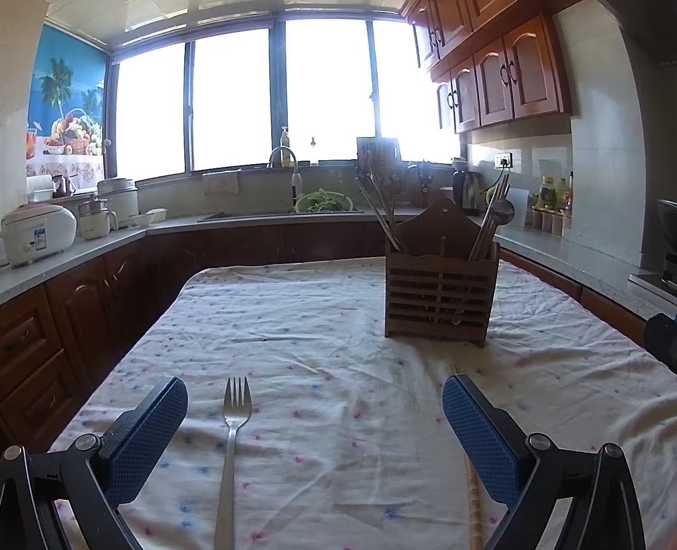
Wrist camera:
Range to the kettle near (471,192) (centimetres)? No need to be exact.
145 cm

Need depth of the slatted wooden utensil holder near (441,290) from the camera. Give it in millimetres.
381 mm

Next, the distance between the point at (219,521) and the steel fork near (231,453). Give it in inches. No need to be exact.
3 in

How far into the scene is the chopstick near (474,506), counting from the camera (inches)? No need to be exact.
6 in

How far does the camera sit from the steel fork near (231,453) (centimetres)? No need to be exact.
21 cm

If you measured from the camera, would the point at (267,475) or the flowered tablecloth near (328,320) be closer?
the point at (267,475)

